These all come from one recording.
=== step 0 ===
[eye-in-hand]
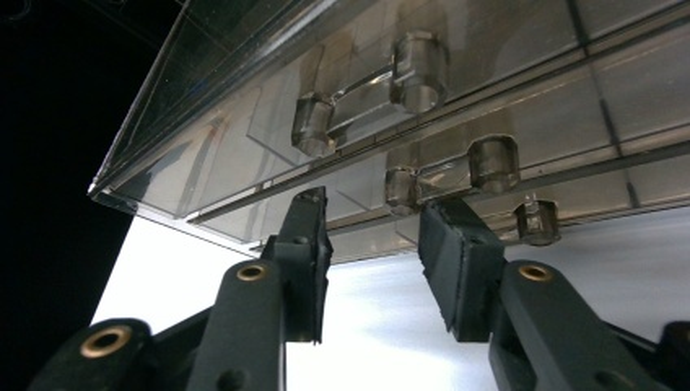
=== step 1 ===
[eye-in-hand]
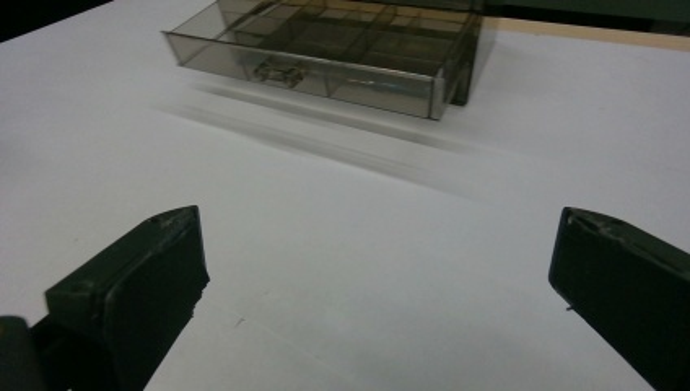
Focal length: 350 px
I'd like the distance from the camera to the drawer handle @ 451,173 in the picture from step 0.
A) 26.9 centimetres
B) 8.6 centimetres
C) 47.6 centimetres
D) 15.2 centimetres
B) 8.6 centimetres

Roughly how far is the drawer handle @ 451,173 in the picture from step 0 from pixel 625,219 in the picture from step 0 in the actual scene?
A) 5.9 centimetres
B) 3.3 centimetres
A) 5.9 centimetres

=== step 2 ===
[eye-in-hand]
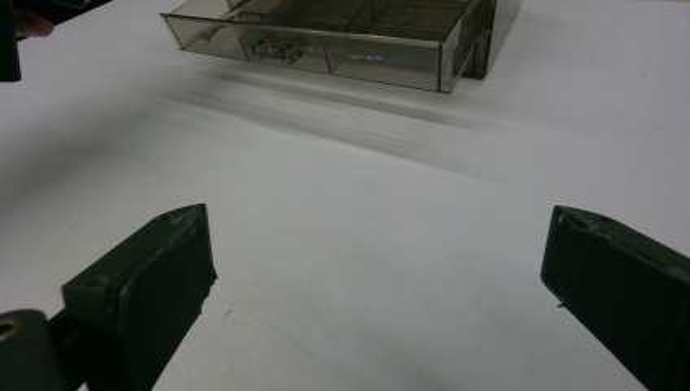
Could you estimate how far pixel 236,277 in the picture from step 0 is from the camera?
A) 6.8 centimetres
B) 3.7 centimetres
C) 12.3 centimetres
A) 6.8 centimetres

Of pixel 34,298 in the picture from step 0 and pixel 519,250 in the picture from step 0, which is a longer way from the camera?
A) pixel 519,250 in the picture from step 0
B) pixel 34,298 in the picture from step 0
B) pixel 34,298 in the picture from step 0

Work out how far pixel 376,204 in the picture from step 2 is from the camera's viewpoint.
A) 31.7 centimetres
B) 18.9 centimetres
B) 18.9 centimetres

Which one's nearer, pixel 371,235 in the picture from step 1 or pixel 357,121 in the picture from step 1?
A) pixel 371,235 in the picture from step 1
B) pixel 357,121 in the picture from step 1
A) pixel 371,235 in the picture from step 1

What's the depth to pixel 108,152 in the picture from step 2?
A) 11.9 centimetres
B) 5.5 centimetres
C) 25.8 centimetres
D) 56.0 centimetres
C) 25.8 centimetres

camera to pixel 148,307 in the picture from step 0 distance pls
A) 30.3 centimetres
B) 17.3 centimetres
A) 30.3 centimetres

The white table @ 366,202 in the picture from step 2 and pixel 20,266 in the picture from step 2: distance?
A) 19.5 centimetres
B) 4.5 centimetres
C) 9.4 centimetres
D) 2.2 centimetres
A) 19.5 centimetres

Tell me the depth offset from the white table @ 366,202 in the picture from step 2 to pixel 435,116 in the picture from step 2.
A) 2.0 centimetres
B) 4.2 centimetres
B) 4.2 centimetres

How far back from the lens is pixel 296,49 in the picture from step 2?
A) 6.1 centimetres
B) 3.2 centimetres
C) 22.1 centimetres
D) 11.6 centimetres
C) 22.1 centimetres

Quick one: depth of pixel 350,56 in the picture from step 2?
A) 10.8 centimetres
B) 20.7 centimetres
B) 20.7 centimetres

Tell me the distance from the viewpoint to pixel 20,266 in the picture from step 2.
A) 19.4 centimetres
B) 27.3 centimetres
A) 19.4 centimetres

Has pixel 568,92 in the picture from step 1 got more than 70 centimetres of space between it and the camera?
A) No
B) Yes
A) No

